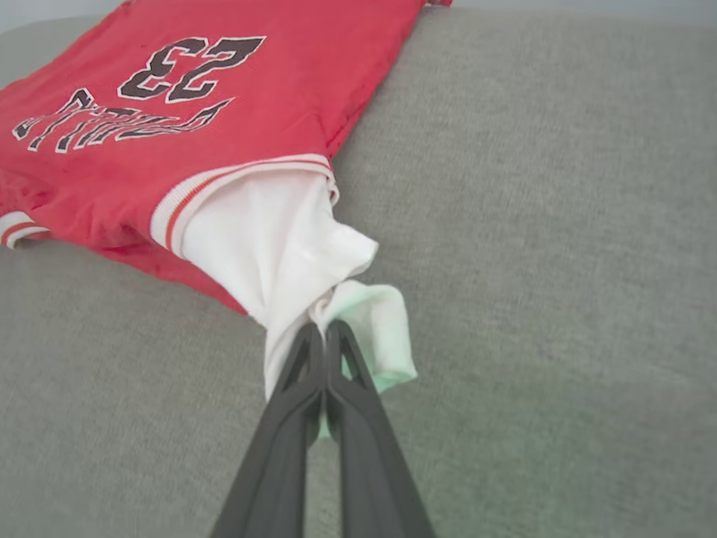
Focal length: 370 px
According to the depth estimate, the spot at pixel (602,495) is 14 cm from the camera.
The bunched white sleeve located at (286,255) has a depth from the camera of 12 cm.
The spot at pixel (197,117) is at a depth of 22 cm.
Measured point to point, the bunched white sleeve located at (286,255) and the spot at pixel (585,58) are 22 cm apart.
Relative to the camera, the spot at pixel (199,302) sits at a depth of 19 cm.
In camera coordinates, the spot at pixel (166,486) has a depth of 17 cm.
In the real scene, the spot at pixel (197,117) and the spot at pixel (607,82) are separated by 24 cm, point to point.
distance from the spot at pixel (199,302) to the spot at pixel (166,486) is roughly 9 cm
